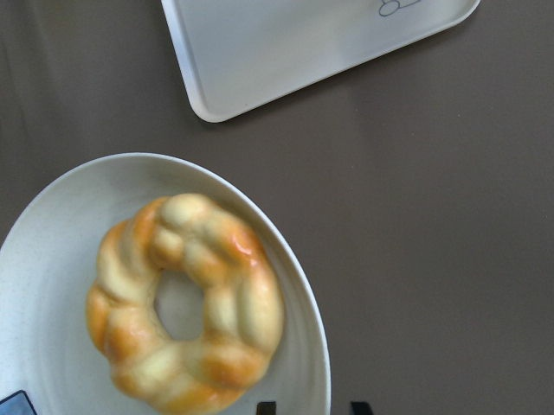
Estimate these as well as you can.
Hey, which is nearer the camera, the spot at <177, 132> or the spot at <144, 314>?
Answer:
the spot at <144, 314>
What depth does the camera see the spot at <424, 213> at? Answer in inches.
Answer:
about 15.0 inches
What's the length of the vector from the spot at <253, 132> to the spot at <177, 356>? Answer in inches.
Answer:
about 11.3 inches
